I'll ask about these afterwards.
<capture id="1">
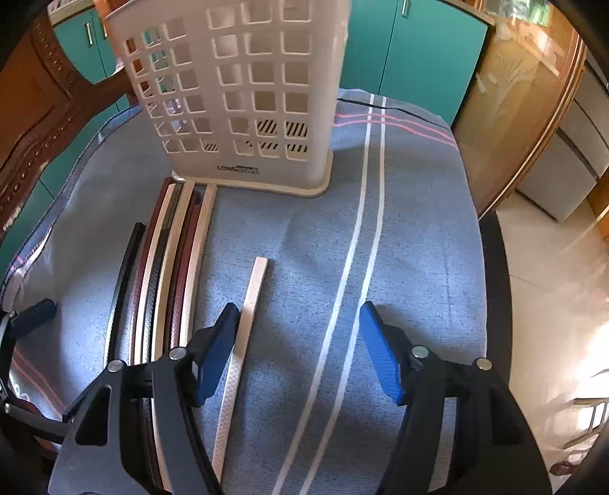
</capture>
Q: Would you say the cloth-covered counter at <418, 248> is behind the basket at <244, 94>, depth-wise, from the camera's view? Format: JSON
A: {"value": true}
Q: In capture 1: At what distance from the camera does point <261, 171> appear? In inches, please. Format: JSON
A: {"value_in": 6.1}
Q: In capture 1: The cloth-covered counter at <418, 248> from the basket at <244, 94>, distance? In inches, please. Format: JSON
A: {"value_in": 5.4}
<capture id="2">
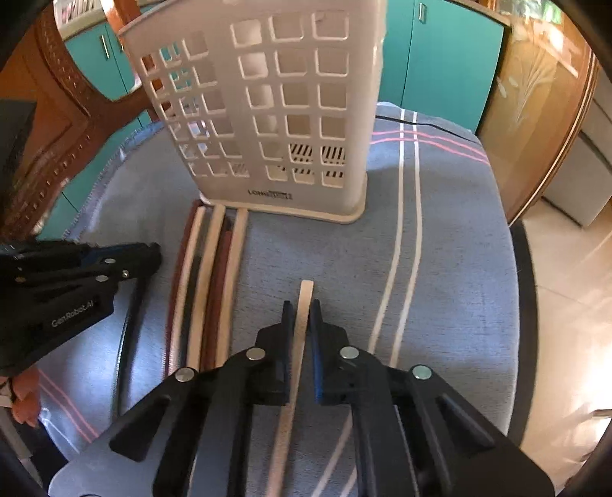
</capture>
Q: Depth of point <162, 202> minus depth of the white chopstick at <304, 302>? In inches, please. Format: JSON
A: {"value_in": 2.2}
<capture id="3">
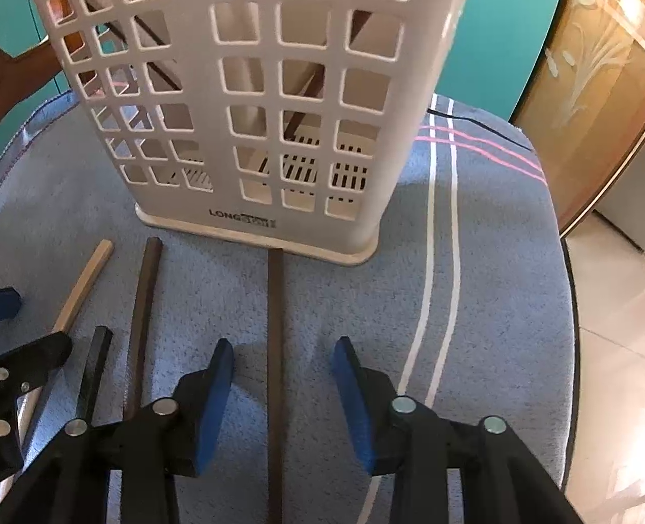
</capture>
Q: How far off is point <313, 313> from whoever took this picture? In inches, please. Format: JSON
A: {"value_in": 5.3}
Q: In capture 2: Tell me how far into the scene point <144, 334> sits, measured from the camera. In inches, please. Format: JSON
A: {"value_in": 5.2}
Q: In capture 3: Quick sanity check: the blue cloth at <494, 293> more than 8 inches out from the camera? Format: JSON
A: {"value": false}
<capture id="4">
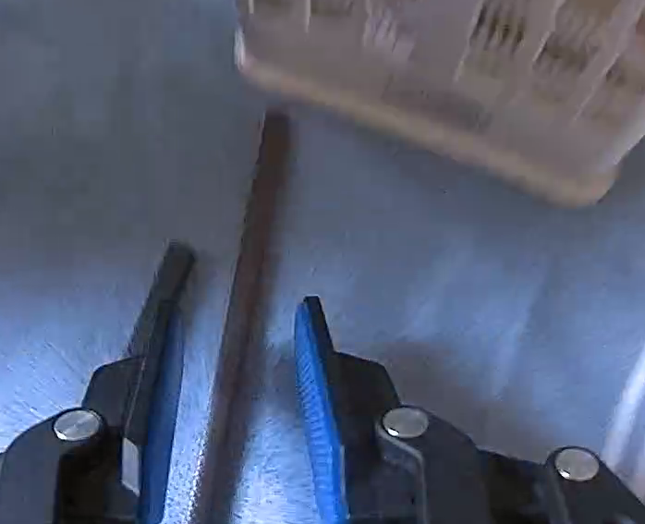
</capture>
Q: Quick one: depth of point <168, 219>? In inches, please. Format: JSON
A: {"value_in": 6.3}
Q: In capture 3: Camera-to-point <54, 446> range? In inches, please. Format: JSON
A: {"value_in": 1.8}
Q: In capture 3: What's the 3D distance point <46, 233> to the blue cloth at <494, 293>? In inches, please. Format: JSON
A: {"value_in": 10.0}
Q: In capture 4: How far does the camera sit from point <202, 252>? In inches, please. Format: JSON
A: {"value_in": 6.2}
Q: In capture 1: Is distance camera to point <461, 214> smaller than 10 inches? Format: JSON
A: {"value": true}
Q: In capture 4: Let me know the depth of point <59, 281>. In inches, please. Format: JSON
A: {"value_in": 5.9}
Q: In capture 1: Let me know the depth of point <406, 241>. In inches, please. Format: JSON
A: {"value_in": 5.4}
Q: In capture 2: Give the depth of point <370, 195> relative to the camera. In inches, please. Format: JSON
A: {"value_in": 6.9}
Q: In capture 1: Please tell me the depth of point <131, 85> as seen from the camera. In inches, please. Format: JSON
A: {"value_in": 7.3}
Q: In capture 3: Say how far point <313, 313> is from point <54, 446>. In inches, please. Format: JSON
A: {"value_in": 4.3}
